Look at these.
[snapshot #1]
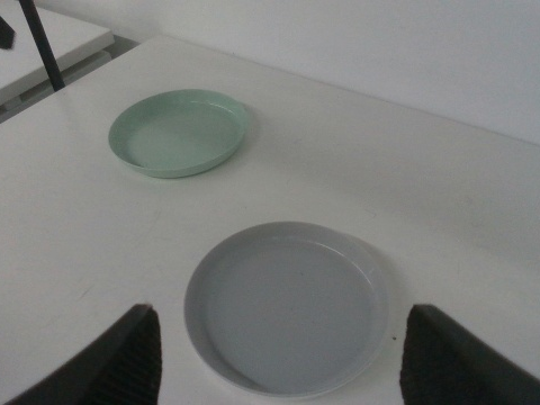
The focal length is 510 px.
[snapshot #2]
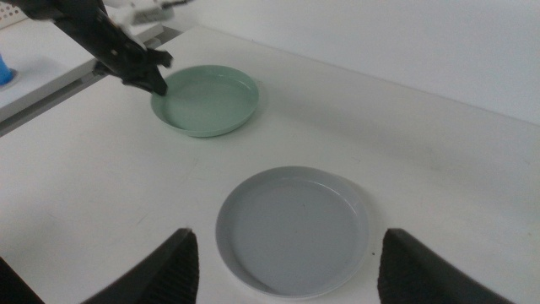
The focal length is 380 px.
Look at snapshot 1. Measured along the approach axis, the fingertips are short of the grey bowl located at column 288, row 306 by 0.31 meters.
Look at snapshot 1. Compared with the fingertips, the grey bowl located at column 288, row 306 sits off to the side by 0.02 meters to the right.
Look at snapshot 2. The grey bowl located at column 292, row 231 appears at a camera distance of 0.47 meters.
